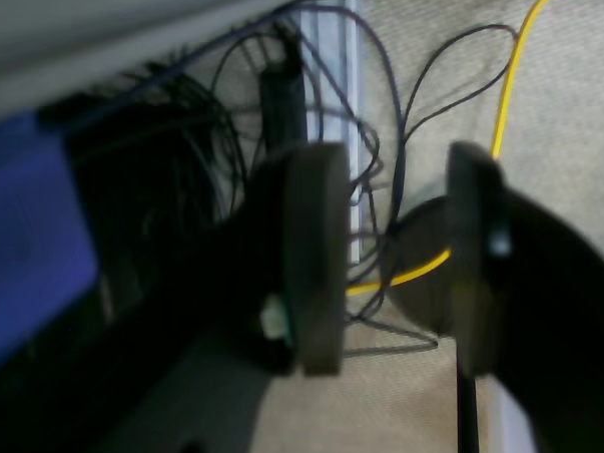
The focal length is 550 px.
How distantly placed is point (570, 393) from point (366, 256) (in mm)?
656

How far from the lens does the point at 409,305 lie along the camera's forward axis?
28.48 inches

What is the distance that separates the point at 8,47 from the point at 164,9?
0.081 metres

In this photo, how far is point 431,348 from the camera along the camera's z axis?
802 millimetres

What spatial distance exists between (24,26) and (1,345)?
3.27 inches

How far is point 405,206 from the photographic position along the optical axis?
69.2 cm

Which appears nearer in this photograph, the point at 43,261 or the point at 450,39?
the point at 43,261

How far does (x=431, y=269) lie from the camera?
2.231 feet

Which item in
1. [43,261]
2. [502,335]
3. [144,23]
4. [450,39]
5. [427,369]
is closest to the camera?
[502,335]

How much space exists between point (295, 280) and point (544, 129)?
0.595 meters

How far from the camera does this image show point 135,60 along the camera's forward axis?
20.6 cm

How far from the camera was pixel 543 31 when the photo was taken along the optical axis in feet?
1.812

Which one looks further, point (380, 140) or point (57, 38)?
point (380, 140)

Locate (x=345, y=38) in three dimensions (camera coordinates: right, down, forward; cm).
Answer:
(5.0, -20.8, 60.2)

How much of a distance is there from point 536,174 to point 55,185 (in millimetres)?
596

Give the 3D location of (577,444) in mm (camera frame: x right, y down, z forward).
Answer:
(37, 29, 70)

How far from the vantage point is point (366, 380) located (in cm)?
86.4

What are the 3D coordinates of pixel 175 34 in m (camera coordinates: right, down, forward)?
(-0.049, -0.077, 0.230)

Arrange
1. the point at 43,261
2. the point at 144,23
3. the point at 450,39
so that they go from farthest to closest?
1. the point at 450,39
2. the point at 144,23
3. the point at 43,261

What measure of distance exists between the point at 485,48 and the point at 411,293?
0.319m

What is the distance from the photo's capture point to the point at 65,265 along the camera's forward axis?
149mm

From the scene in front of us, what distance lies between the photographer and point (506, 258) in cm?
8.3

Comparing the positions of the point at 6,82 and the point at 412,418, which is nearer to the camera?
the point at 6,82
